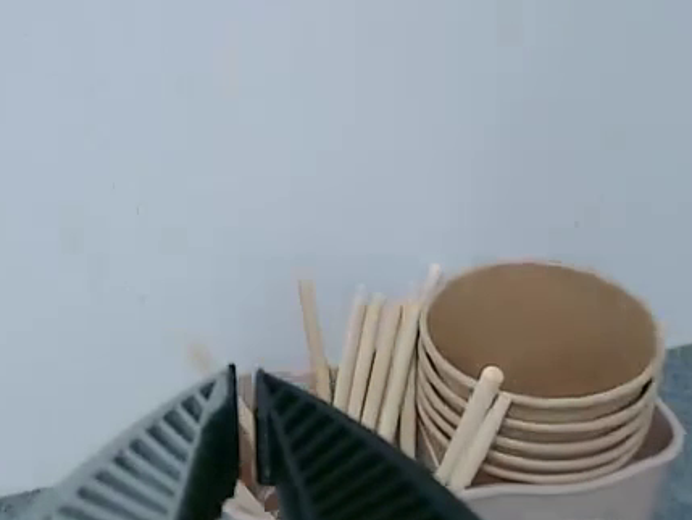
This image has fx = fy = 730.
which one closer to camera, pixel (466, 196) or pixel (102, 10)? Pixel (102, 10)
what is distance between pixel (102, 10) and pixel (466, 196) Around 23.3 centimeters
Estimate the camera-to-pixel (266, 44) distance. Around 36.8 centimeters
